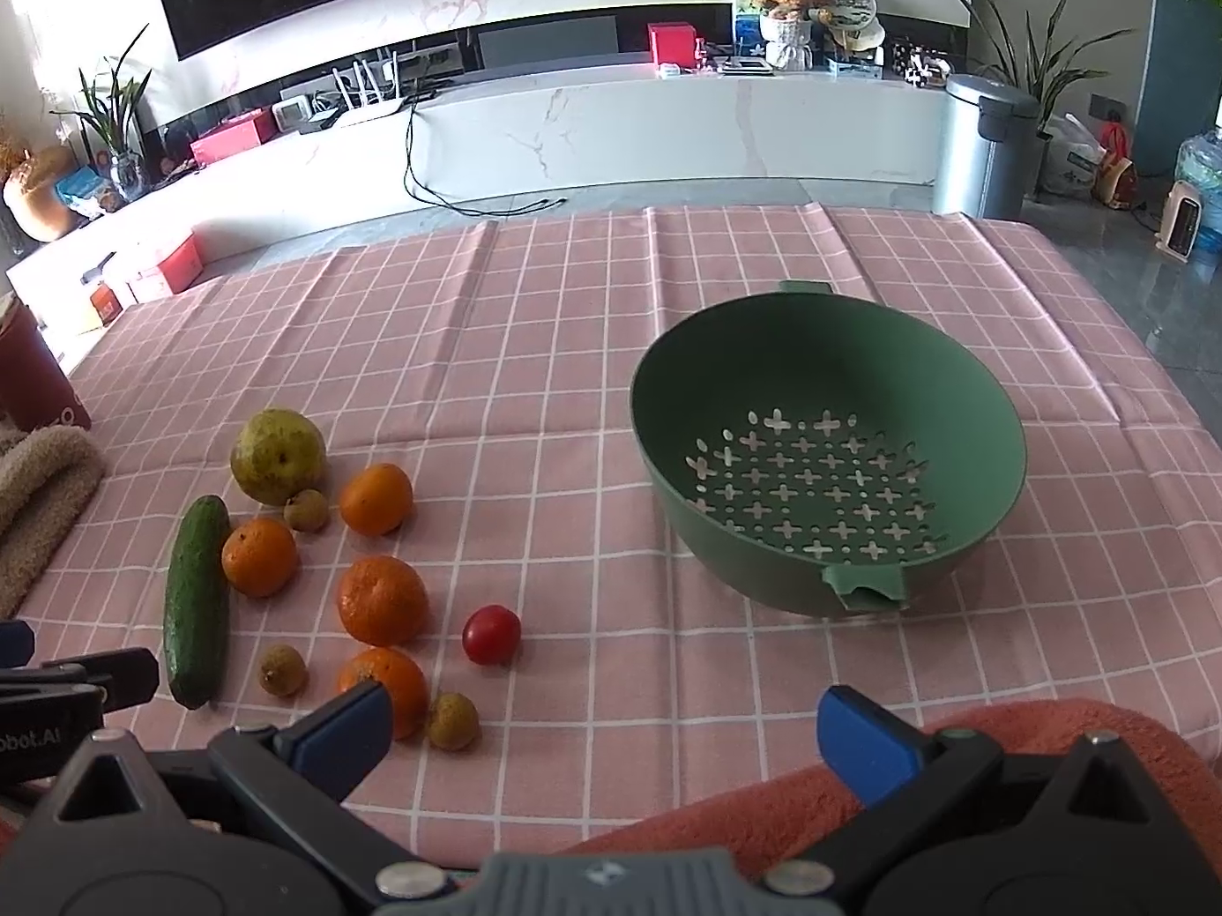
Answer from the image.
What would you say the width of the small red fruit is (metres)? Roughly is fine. 0.03 metres
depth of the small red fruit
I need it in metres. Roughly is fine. 0.30 metres
